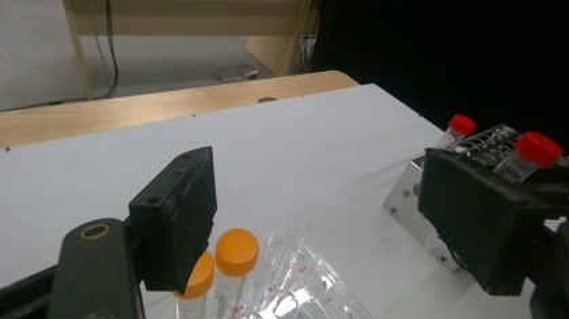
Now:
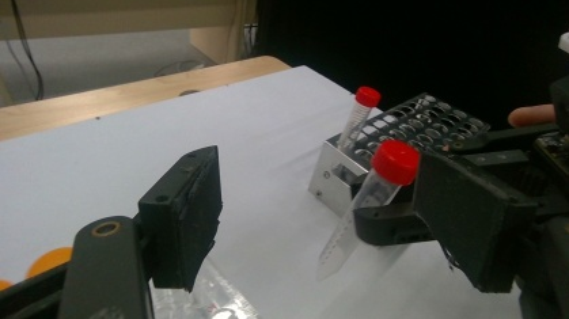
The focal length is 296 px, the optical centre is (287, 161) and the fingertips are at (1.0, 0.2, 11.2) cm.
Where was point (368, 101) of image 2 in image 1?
[463, 128]
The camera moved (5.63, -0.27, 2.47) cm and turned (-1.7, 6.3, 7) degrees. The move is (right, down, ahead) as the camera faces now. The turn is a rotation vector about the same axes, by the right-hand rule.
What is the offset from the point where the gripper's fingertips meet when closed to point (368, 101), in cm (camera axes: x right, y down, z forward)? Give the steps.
In image 1: (463, 128)
Lens distortion: small
With the camera's turn undone = (463, 128) rotated by (1.7, -6.3, -7) degrees = (417, 103)
Shift in x = 417 - 368 = 49 px
Pixels from centre = 417 - 287 = 130 px
Depth = (focal length × move right - pixels from centre × move ahead) / shift = (296 × 5.63 - 130 × 2.47) / 49 = (1666.48 - 321.1) / 49 = 1345.38 / 49 = 27.5 cm
Right of the camera = (x - centre x) × depth / focal length = (368 - 287) × 27.5 / 296 = 7.5 cm
Down from the camera = (y - centre y) × depth / focal length = (101 - 161) × 27.5 / 296 = -5.6 cm
Offset = (right, down, depth) - fingertips = (7.5, -5.6, 27.5) - (1.0, 0.2, 11.2) = (6.5, -5.8, 16.3) cm
Would closing now pinch that exact spot? no
